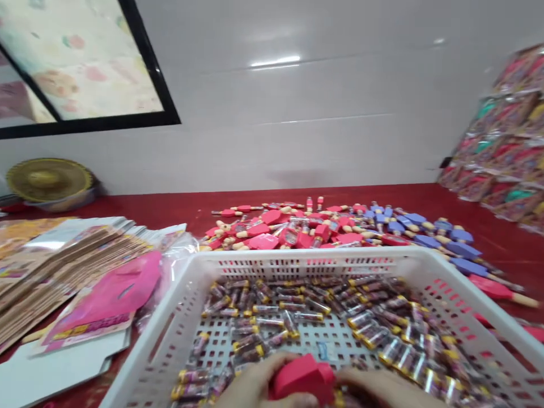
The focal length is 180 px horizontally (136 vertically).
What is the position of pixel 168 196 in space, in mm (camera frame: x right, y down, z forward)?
(-789, -79, 1327)

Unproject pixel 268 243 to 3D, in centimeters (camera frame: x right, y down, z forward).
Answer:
(-1.1, 15.1, 51.1)

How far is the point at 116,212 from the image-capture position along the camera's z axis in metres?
1.163

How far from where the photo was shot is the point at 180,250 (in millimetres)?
625

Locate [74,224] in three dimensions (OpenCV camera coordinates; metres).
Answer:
(-0.864, 0.117, 0.744)

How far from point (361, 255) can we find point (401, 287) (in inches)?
7.03

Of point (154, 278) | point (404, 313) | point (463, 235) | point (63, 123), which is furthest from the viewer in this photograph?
point (63, 123)

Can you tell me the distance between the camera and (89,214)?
1.203 meters

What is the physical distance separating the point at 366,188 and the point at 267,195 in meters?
0.601

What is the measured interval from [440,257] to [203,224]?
33.61 inches

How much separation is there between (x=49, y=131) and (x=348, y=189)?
6.190 feet

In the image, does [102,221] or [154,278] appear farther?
[102,221]

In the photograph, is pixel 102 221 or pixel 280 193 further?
pixel 280 193

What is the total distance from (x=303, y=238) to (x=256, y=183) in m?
1.357

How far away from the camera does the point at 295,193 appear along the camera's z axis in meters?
1.163

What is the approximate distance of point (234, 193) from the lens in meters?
1.246

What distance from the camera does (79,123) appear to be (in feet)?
3.198

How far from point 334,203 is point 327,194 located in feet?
0.393

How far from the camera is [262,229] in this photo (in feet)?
1.981

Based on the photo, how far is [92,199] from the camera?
1.291 metres

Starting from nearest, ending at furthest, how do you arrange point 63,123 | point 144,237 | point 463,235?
point 463,235 < point 144,237 < point 63,123

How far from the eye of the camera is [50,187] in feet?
3.796

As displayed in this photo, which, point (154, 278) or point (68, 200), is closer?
point (154, 278)
